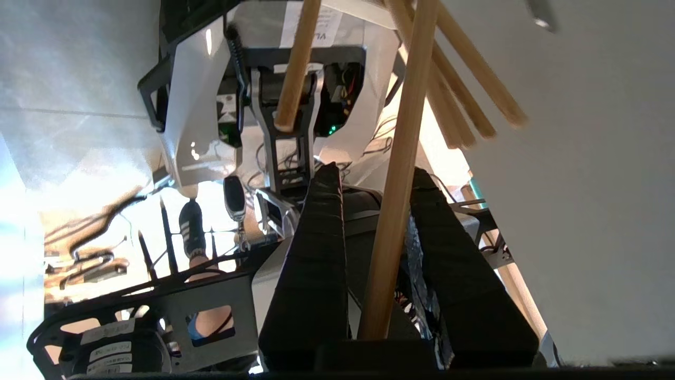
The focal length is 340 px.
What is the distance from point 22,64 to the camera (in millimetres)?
759

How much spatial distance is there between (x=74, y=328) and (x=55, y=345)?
25 mm

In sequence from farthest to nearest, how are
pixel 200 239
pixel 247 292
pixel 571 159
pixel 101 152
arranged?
1. pixel 200 239
2. pixel 101 152
3. pixel 247 292
4. pixel 571 159

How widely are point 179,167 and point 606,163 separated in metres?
0.881

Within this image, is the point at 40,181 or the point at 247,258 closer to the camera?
the point at 247,258

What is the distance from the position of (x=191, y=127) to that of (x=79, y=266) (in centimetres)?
158.6

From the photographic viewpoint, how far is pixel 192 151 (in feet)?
2.723

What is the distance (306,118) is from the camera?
0.831m

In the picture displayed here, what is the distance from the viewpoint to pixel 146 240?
1.684 m

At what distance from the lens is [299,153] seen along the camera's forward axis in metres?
0.889

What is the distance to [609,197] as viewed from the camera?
0.153 metres

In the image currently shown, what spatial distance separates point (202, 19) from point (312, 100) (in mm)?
315

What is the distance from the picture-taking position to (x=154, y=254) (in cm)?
169.4

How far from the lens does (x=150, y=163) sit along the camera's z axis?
1.223m

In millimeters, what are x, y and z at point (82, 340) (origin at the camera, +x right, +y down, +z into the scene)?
(-273, 157, 363)

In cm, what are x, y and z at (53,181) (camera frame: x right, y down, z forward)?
(-96.1, -4.1, 115.0)

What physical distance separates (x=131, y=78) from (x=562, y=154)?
99.5 cm

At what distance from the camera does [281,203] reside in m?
0.640

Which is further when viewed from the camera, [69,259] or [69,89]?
[69,259]

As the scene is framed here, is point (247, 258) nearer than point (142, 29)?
Yes

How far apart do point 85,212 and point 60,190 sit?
20.3 cm

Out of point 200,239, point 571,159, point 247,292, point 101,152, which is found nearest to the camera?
point 571,159

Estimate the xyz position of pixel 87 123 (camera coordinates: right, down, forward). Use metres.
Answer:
(-0.709, -0.201, 0.964)
